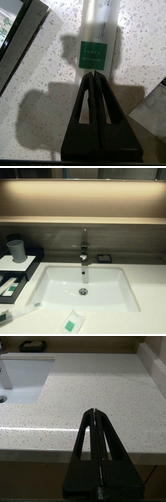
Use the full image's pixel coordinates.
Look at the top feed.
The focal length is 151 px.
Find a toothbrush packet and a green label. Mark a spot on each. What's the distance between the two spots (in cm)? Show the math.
Toothbrush packet: at (98, 25), depth ≈ 14.9 cm
Green label: at (93, 55), depth ≈ 15.7 cm
Gap across the image ≈ 2.8 cm
Depth gap = 15.7 − 14.9 = 0.8 cm
Distance = √(gap across the image² + depth gap²) = √(2.8² + 0.8²) = 2.9 cm
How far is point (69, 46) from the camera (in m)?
0.171
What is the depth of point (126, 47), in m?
0.164
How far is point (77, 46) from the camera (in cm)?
17.0
